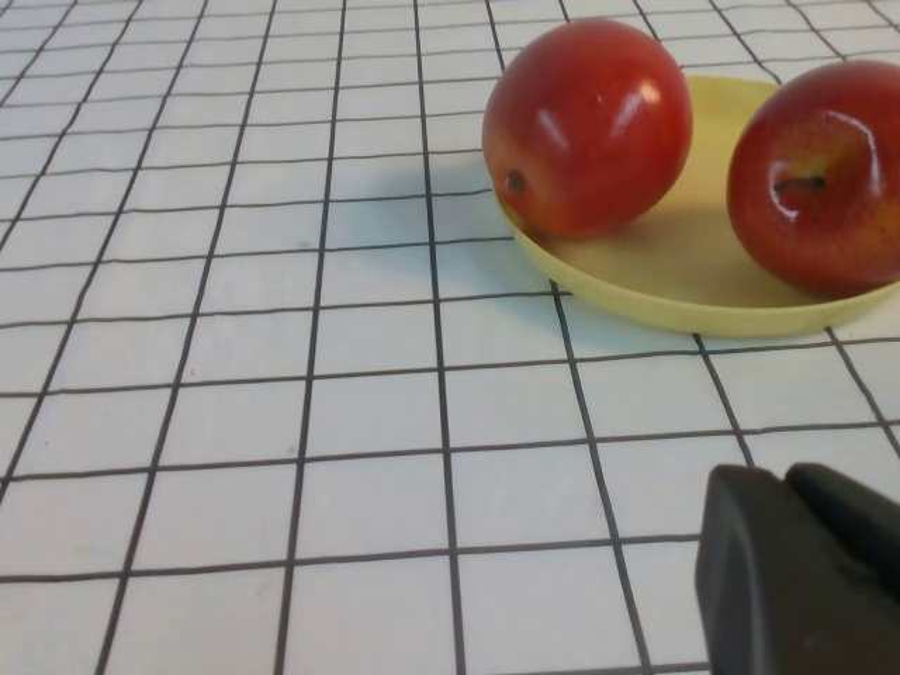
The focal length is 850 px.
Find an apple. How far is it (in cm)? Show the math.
Pixel: (588, 116)
Edges: (508, 207), (664, 51)
Span in pixels = sqrt((664 - 508)**2 + (207 - 51)**2) = 221 px
True span ~ 8.0 cm
Distance = focal length * true span / span in pixels = 850 * 8.0 / 221 = 30.8 cm
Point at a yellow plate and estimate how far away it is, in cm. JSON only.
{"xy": [677, 273], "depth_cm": 34.0}
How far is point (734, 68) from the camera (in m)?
0.481
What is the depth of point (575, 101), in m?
0.310
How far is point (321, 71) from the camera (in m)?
0.505
